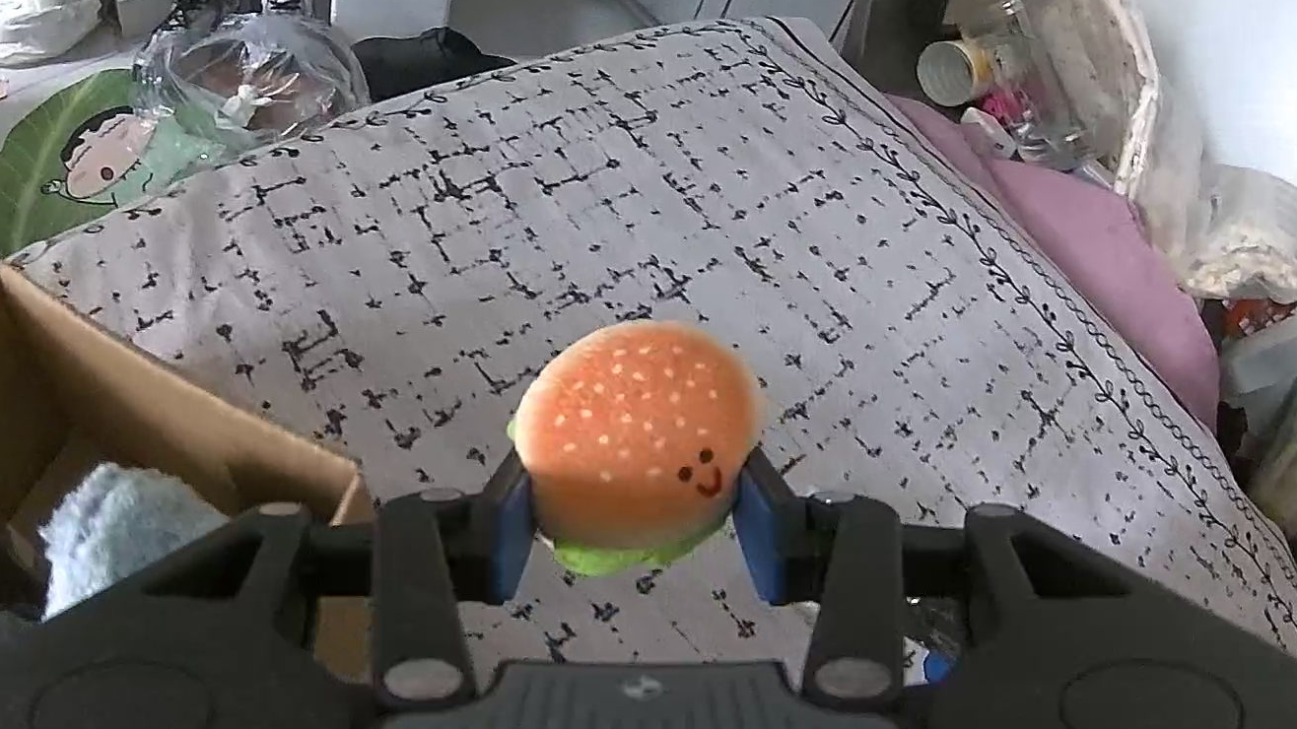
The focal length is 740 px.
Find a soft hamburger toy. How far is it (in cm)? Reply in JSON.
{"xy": [634, 433], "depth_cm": 13.0}
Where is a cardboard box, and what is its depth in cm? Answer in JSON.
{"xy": [20, 394], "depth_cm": 18.7}
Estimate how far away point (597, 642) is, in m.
0.241
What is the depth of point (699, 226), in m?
0.371
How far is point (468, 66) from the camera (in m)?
1.033
